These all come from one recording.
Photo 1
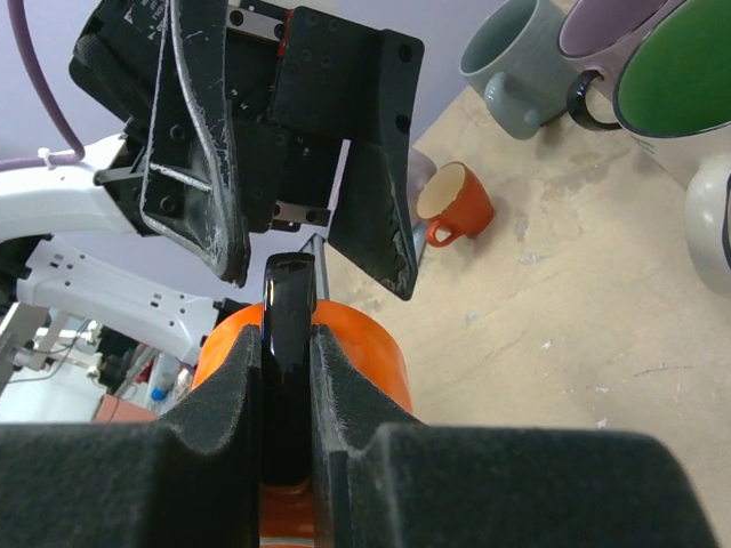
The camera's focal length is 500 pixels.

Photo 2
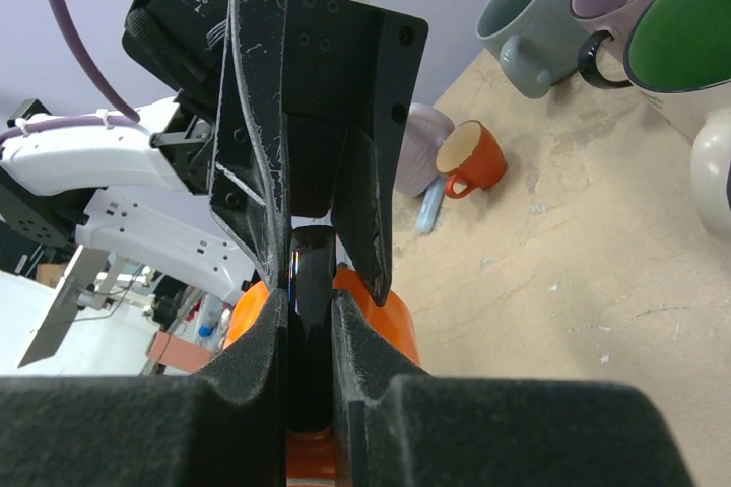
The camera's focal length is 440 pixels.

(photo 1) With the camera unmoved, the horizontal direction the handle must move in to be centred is left.
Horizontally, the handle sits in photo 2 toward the right.
